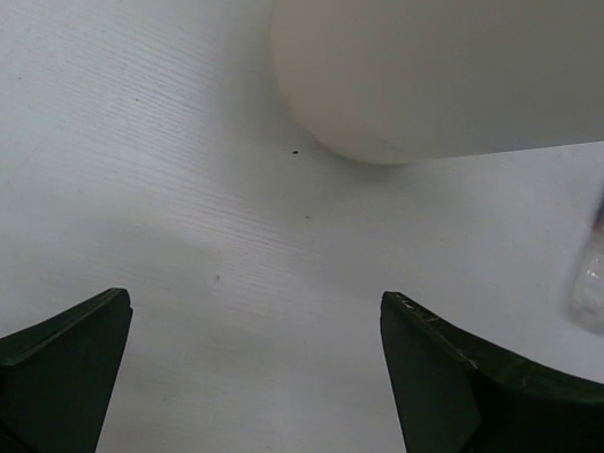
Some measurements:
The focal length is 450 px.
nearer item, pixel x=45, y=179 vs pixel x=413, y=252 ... Pixel x=45, y=179
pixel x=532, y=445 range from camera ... 6.4 centimetres
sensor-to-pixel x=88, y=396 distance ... 11.2 centimetres
